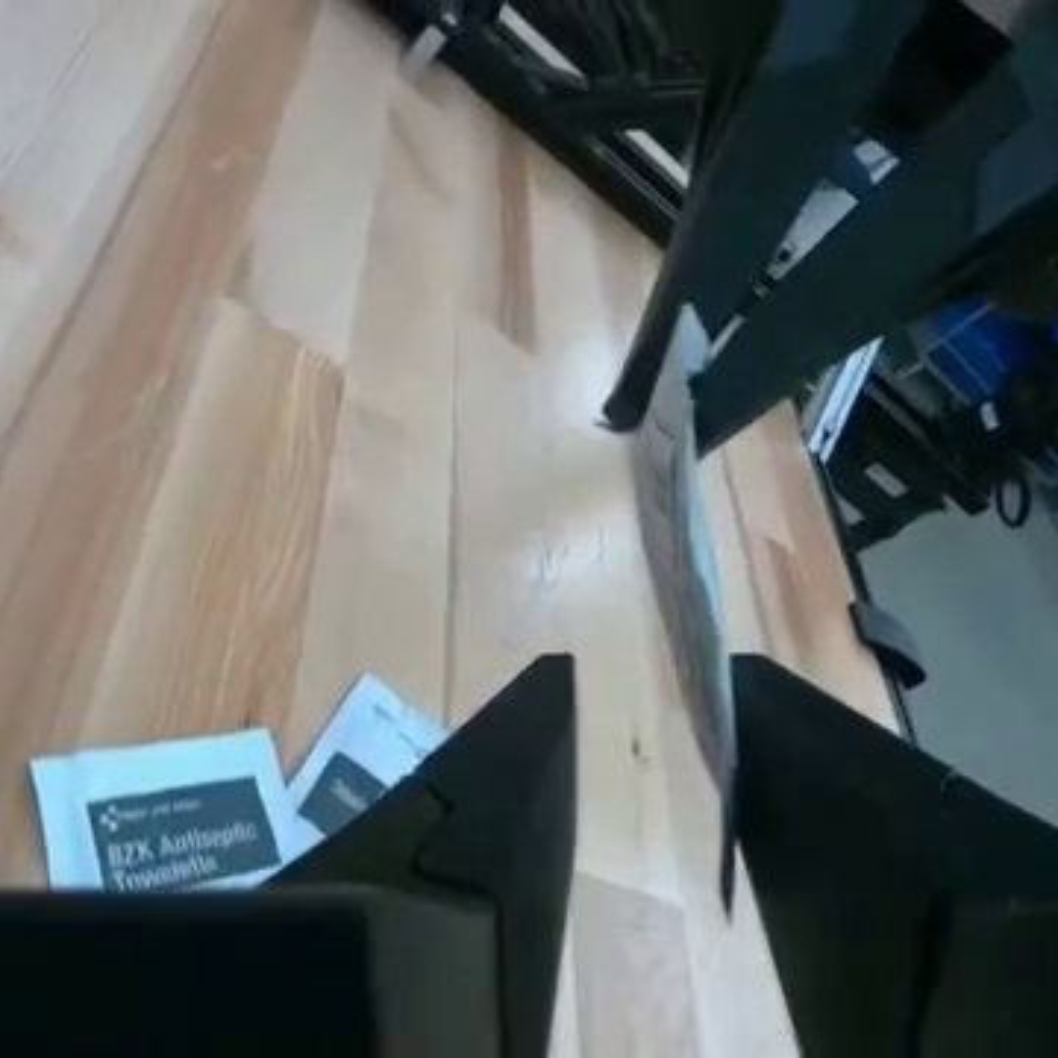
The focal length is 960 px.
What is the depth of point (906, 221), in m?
0.106
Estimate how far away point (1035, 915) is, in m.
0.049
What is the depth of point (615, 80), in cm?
55.0
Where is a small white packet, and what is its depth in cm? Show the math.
Position in the image: (168, 818)
Opposite edges: (42, 834), (289, 803)
Size in the image = sqrt((289 - 42)**2 + (834 - 803)**2) = 249 px
True size ~ 5.0 cm
Depth = focal length * true size / size in the image = 960 * 5.0 / 249 = 19.3 cm
